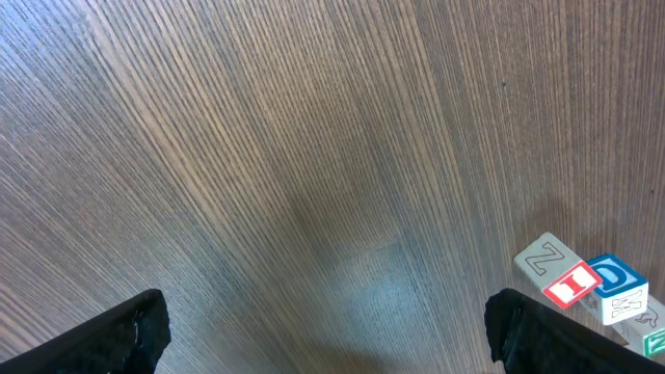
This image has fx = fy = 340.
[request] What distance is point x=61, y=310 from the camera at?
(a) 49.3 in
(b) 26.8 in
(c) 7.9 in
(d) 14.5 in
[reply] c
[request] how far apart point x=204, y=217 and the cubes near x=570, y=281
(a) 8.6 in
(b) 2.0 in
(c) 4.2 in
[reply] a
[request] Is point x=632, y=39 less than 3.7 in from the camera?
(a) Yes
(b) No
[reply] b
